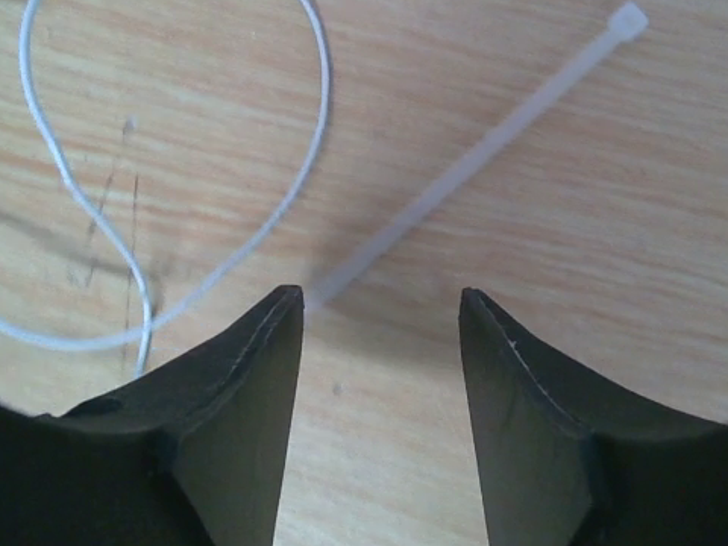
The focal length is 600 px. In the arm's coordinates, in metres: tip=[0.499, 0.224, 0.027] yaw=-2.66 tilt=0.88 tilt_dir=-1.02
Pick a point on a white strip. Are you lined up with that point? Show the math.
White strip: pixel (628, 21)
Going straight down, the gripper lands at: (379, 297)
Error right in the image ≈ 0.064 m
Error up in the image ≈ 0.071 m
Image right, in the arm's axes = (cos(yaw), sin(yaw)) = (cos(-2.66), sin(-2.66)) = (-0.886, -0.463)
Image up, in the arm's axes = (-sin(yaw), cos(yaw)) = (0.463, -0.886)
Move = error right · image right + error up · image up = 0.064 · (-0.886, -0.463) + 0.071 · (0.463, -0.886) = (-0.024, -0.093) m
New position = tip + move = (0.499, 0.224) + (-0.024, -0.093) = (0.475, 0.131) m
Length of the move = √((-0.024)² + (-0.093)²) = 0.096 m
Lined up (within 0.02 m)? 0.096 ≥ 0.02, so no
